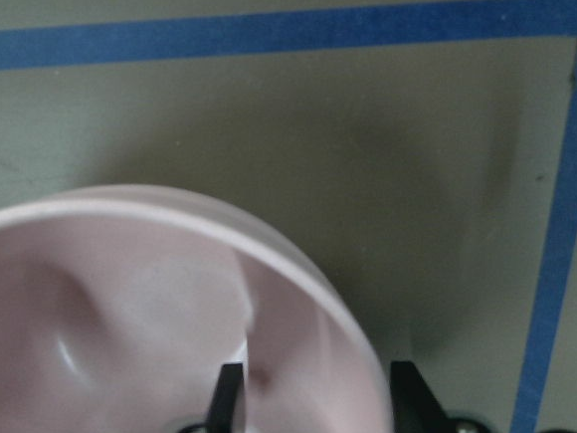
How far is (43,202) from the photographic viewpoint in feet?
0.27

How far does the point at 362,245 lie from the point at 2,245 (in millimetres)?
100

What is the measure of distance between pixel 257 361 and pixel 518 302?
89mm

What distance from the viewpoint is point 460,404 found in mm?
169

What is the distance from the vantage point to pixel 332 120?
0.13m

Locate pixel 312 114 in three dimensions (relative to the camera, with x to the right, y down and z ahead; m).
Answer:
(0.007, -0.028, 0.129)

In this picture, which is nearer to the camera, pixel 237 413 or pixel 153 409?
pixel 237 413

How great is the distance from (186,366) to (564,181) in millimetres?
133

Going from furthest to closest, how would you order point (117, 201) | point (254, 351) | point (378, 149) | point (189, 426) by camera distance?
1. point (254, 351)
2. point (378, 149)
3. point (189, 426)
4. point (117, 201)

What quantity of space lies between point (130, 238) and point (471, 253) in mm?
106

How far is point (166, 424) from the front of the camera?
0.16 metres

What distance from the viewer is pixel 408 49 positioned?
0.405 feet

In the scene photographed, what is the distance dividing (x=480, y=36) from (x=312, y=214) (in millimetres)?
66

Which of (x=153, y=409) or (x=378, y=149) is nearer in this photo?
(x=378, y=149)

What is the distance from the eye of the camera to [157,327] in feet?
0.50

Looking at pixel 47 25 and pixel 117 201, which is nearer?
pixel 117 201

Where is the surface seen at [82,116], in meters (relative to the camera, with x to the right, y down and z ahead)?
(-0.057, -0.028, 0.128)

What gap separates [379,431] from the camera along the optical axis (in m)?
0.10

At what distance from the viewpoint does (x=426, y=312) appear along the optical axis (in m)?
0.15

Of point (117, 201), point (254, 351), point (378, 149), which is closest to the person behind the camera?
point (117, 201)

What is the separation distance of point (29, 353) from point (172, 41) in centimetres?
10.0

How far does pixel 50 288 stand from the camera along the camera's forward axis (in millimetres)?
139

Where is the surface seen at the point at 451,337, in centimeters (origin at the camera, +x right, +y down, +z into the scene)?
(5.5, 4.1, 15.8)
